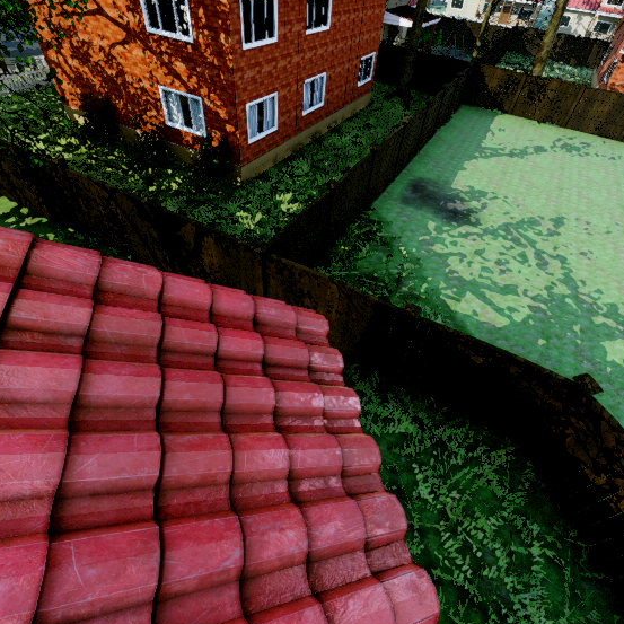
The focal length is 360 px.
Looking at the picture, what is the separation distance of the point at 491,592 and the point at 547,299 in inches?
321

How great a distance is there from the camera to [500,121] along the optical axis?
2169 centimetres

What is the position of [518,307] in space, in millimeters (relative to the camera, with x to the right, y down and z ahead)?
(6127, -156, 10480)

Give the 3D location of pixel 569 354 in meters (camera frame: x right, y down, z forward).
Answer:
(6.82, 1.12, 9.38)

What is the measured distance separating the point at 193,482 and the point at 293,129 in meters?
16.1

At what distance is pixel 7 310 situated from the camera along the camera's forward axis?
8.18ft

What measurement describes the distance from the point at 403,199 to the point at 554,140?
43.2ft

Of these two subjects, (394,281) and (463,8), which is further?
(463,8)

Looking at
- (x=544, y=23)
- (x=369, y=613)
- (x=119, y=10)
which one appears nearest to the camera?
(x=369, y=613)

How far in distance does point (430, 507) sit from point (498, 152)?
18280 mm

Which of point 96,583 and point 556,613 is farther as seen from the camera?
point 556,613

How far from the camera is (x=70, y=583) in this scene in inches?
70.8

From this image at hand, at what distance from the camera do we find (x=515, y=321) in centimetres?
1010

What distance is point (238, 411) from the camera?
304cm

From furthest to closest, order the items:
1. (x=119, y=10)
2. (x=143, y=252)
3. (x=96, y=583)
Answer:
(x=119, y=10), (x=143, y=252), (x=96, y=583)

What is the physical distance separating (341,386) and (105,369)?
90.9 inches

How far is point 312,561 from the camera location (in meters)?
2.57

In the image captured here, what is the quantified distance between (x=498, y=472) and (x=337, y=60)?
17.9 meters

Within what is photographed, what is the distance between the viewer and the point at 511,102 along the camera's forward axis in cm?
2227

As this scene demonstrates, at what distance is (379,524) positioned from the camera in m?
2.99

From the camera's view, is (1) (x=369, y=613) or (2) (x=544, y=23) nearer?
(1) (x=369, y=613)

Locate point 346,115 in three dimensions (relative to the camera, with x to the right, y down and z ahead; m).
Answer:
(2.00, -11.16, 19.85)

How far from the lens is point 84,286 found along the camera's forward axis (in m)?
3.02
